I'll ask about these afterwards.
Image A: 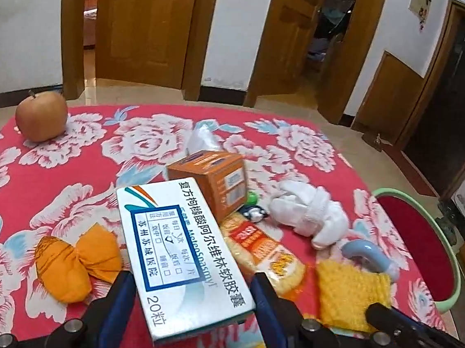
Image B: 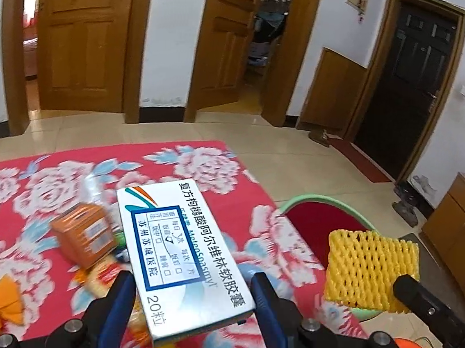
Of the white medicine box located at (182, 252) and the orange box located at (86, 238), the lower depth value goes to the white medicine box.
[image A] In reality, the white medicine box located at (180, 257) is 4.9 cm wide.
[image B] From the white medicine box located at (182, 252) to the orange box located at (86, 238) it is 12.7 cm.
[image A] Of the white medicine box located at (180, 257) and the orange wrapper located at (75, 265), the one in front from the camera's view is the white medicine box.
